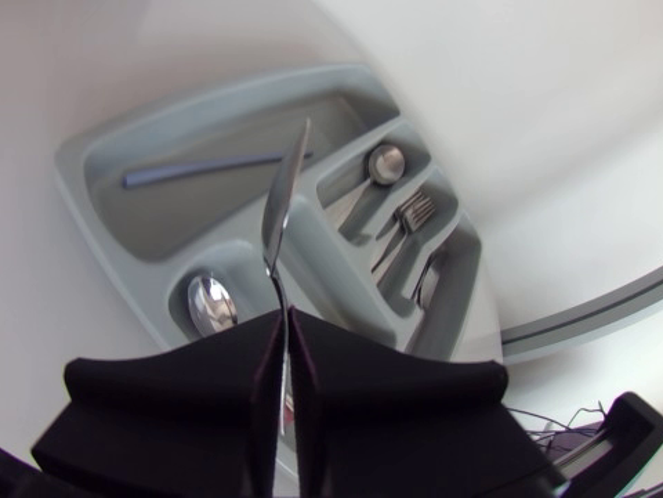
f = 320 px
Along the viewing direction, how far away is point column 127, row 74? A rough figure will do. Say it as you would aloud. Seven inches.
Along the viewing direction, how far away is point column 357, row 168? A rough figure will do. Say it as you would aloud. Thirteen inches.
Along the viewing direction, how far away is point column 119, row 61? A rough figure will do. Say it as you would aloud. Seven inches.
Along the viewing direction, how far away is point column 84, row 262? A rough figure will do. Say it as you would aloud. Five inches.
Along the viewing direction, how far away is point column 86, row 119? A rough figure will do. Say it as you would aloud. Six inches.
